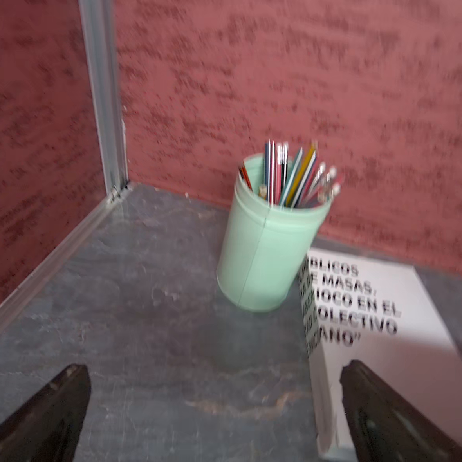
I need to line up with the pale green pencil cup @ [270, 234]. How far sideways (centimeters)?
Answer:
Probably 5.6 cm to the right.
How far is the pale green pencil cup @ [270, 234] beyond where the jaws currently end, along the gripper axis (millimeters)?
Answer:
170 mm.
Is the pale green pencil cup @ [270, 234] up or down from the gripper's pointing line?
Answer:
You'd move down.
